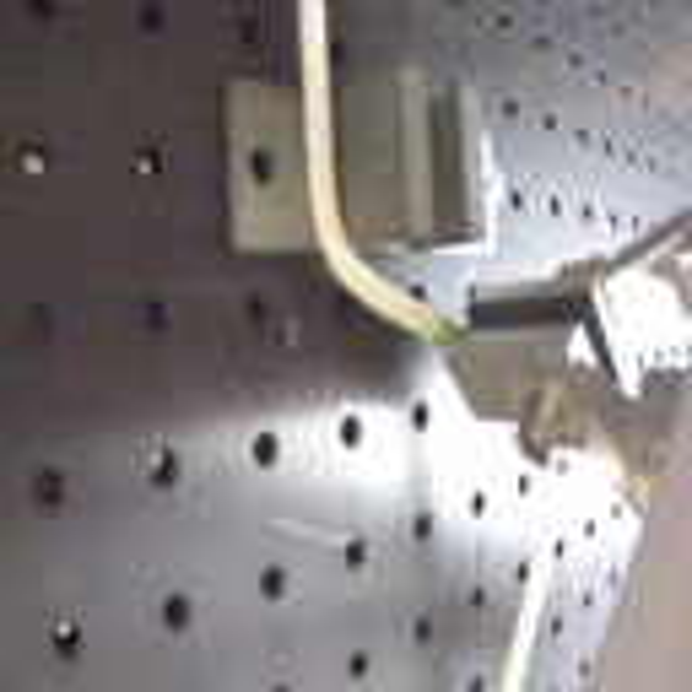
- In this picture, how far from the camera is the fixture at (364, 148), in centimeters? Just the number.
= 12.5
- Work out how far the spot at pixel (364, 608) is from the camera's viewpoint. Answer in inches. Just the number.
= 5.8
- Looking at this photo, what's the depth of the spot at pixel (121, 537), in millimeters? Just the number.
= 110
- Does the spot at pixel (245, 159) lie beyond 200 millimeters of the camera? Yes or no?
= No.
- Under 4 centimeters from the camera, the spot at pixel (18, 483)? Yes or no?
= No.
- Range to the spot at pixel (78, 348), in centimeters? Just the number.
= 10.4
